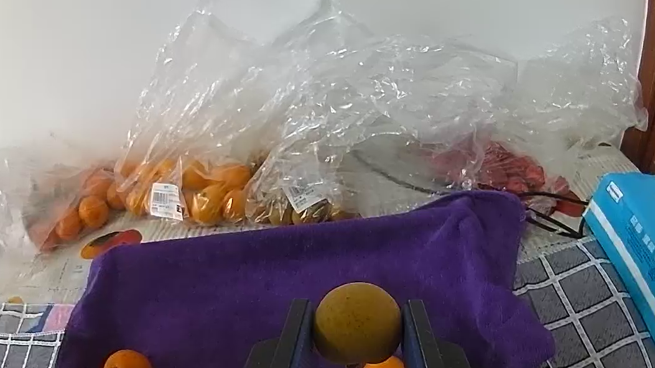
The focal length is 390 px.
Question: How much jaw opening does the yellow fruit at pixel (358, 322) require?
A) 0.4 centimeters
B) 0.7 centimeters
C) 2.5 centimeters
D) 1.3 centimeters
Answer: C)

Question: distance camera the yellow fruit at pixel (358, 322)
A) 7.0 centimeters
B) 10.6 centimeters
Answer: B)

